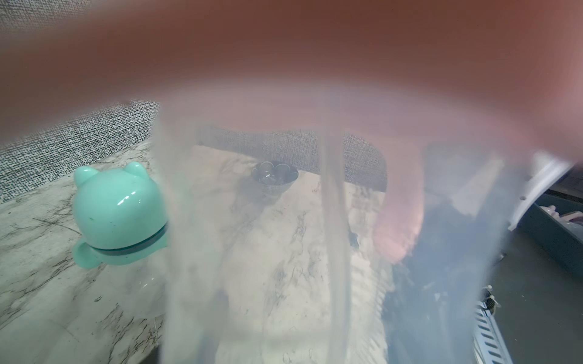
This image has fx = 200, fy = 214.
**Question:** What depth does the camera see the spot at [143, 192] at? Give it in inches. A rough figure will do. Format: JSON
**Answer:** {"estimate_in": 7}

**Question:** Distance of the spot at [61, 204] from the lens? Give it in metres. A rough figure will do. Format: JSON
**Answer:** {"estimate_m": 0.36}

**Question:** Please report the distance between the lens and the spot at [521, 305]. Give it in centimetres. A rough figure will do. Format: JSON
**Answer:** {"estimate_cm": 37}

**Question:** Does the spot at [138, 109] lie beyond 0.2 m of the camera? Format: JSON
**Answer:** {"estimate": true}

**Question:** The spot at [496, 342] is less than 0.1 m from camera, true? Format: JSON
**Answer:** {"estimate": false}

